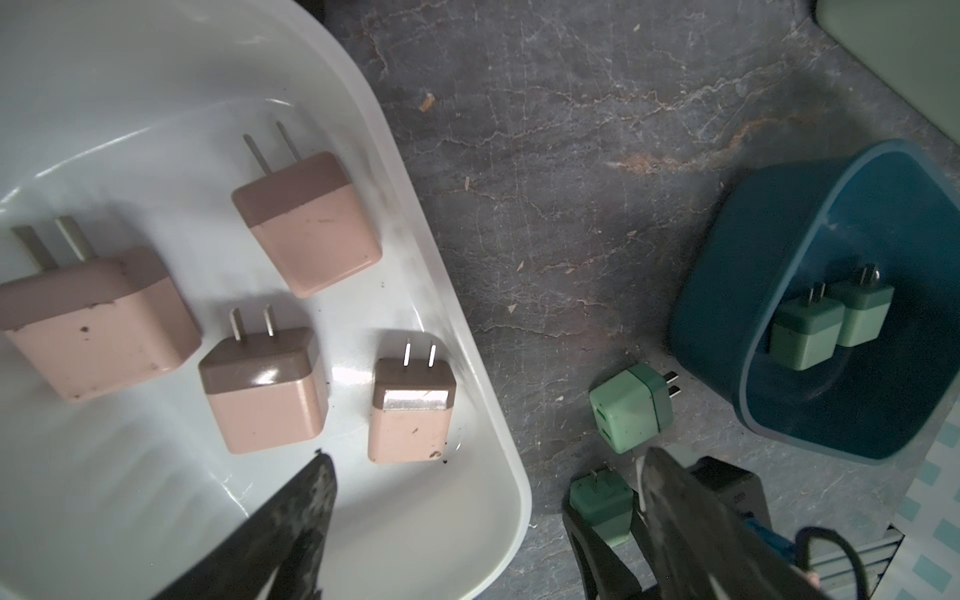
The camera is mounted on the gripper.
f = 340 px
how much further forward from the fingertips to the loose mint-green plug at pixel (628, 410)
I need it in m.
0.104 meters
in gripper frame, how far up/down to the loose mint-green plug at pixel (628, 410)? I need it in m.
down 0.077 meters
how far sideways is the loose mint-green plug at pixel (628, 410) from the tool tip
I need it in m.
right 0.097 meters
